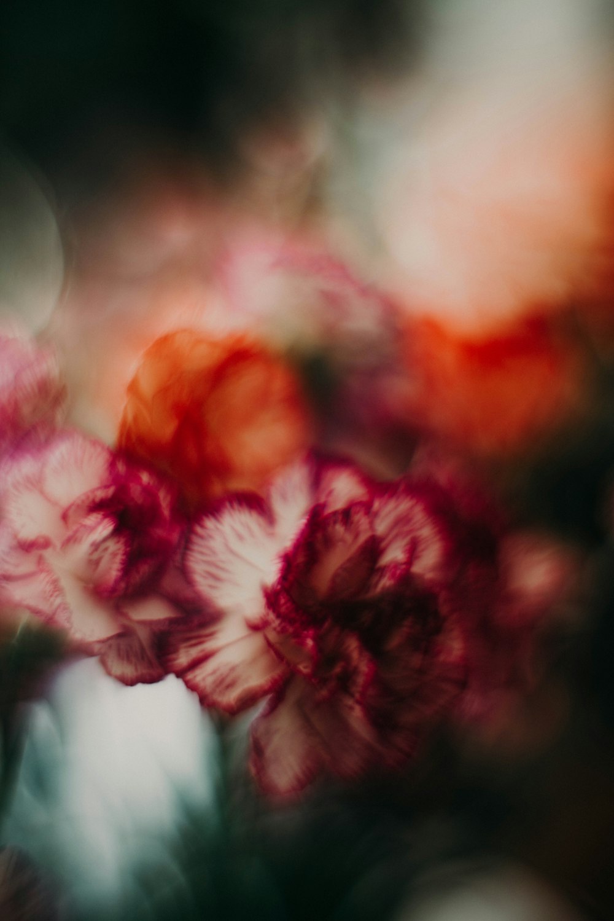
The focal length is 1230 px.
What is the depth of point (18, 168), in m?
0.205
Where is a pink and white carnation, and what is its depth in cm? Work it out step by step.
Pixel: (348, 618)
Edge pixels: (166, 657), (549, 590)
Size in pixels = sqrt((549 - 166)**2 + (657 - 590)**2) = 389 px
Real size ~ 6.3 cm
Distance from the camera = focal length * real size / size in pixels = 1230 * 6.3 / 389 = 19.9 cm
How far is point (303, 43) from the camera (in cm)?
19.7
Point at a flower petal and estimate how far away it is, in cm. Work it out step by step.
Pixel: (234, 556)
Edge pixels: (230, 615), (237, 496)
Size in pixels = sqrt((237 - 230)**2 + (615 - 496)**2) = 119 px
Real size ~ 2.0 cm
Distance from the camera = focal length * real size / size in pixels = 1230 * 2.0 / 119 = 20.7 cm
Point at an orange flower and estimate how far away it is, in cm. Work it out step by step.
Pixel: (213, 413)
Edge pixels: (128, 392), (306, 435)
Size in pixels = sqrt((306 - 128)**2 + (435 - 392)**2) = 183 px
Real size ~ 3.0 cm
Distance from the camera = focal length * real size / size in pixels = 1230 * 3.0 / 183 = 20.2 cm
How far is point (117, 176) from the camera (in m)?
0.202
